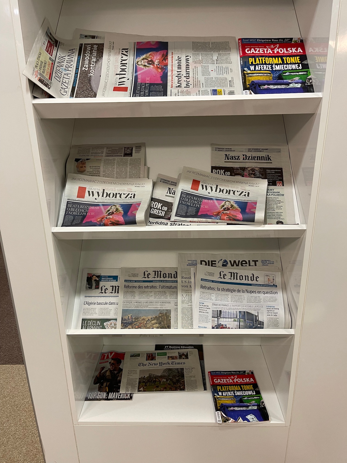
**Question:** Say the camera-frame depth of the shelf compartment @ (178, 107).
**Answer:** About 1460 mm

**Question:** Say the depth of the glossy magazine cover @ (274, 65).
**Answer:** About 1562 mm

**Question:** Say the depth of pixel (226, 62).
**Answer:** About 1618 mm

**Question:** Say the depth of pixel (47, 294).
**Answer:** About 1597 mm

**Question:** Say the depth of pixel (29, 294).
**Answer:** About 1599 mm

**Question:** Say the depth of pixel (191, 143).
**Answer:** About 1831 mm

